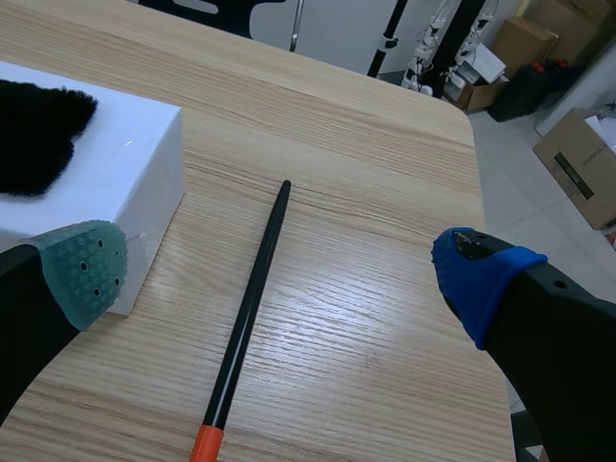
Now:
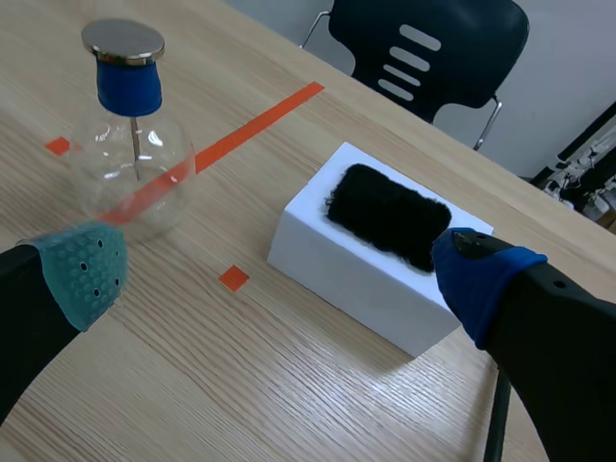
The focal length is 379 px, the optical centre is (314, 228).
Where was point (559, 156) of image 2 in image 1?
[385, 34]
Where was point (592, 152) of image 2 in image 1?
[433, 29]
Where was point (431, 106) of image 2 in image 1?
[241, 12]
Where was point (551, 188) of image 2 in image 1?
[409, 76]
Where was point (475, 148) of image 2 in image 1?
[292, 48]
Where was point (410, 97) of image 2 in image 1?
[215, 9]
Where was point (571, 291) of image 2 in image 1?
on the gripper
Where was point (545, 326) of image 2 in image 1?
on the gripper
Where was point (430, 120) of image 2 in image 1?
[245, 30]
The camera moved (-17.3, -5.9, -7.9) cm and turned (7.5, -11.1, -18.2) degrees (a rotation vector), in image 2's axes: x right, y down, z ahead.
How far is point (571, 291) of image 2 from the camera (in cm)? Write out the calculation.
Same point in image 1: it moves with the camera, so can't triangulate
Estimated depth ≈ 7.3 cm
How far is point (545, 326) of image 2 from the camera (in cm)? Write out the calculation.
Same point in image 1: it moves with the camera, so can't triangulate
Estimated depth ≈ 7.4 cm
